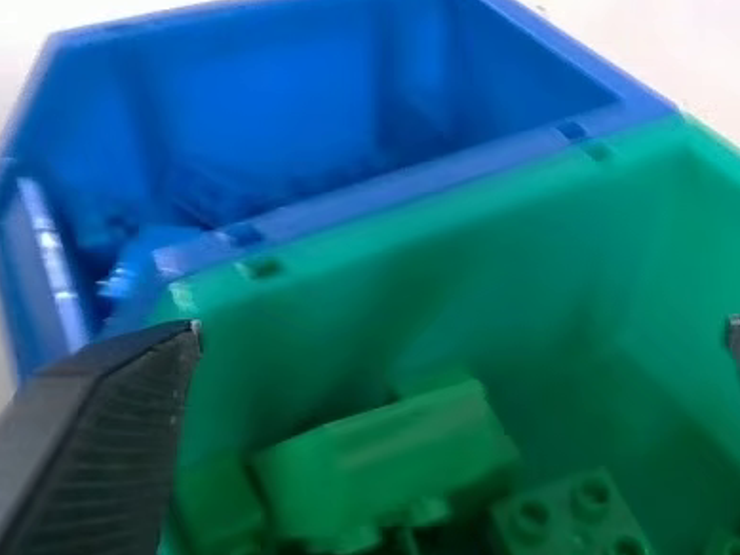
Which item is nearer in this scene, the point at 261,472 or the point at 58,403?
the point at 58,403

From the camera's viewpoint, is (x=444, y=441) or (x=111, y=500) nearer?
(x=111, y=500)

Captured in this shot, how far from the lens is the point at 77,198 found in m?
0.249

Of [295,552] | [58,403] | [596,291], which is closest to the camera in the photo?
[58,403]

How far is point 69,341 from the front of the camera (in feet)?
0.560

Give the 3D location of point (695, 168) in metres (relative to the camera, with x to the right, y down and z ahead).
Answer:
(0.088, -0.030, 0.198)

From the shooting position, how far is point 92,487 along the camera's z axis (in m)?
0.070

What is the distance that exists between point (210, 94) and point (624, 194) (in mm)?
145

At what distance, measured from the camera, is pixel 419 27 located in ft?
0.925

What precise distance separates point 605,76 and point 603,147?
1.55 inches

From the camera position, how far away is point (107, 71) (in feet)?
0.800

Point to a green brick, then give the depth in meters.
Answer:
(387, 462), 0.166 meters

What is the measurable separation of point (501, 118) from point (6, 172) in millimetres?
161

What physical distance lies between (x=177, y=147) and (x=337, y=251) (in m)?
0.124

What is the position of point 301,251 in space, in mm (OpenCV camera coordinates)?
(-14, -6, 165)

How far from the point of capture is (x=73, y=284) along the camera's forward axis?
7.39 inches

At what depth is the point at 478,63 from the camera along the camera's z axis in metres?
0.274

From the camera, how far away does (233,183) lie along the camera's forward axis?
0.929 ft
